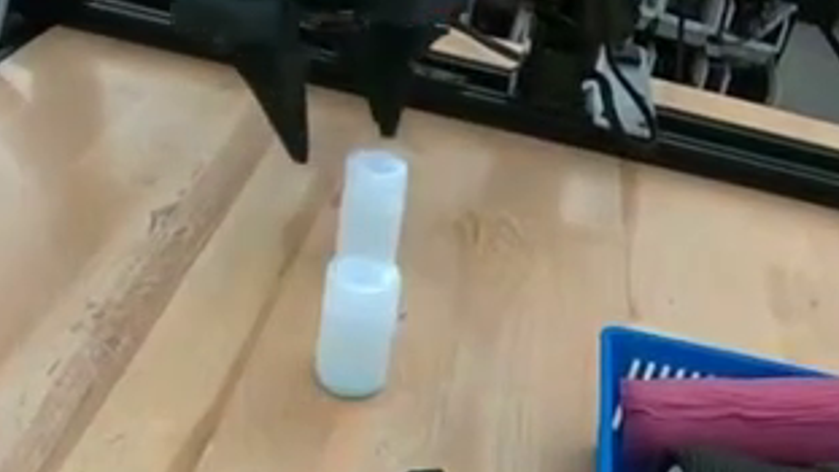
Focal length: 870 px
Q: How long do you think the small white bottle at (360, 298) is?
A: 1 centimetre
B: 2 centimetres
C: 4 centimetres
D: 7 centimetres
A: D: 7 centimetres
Q: What distance is the small white bottle at (360, 298) from the camera at?
A: 93 centimetres
B: 24 centimetres
C: 38 centimetres
D: 60 centimetres
A: C: 38 centimetres
Q: What does the small white bottle at (360, 298) measure across?
A: 2 centimetres
B: 3 centimetres
A: B: 3 centimetres
